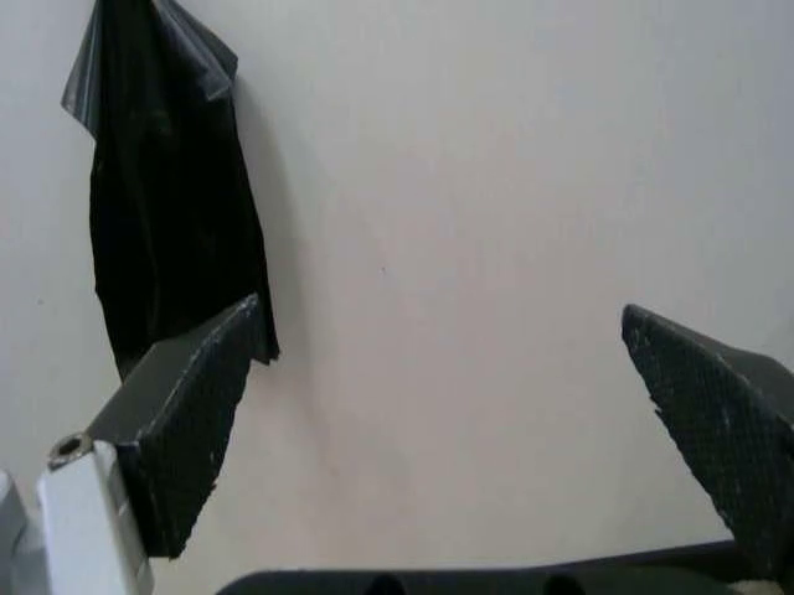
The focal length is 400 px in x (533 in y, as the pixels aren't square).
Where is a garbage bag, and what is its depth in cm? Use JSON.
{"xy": [178, 244], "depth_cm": 47.3}
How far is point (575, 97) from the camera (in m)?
0.448
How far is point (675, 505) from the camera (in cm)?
55.1
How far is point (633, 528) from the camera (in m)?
0.565
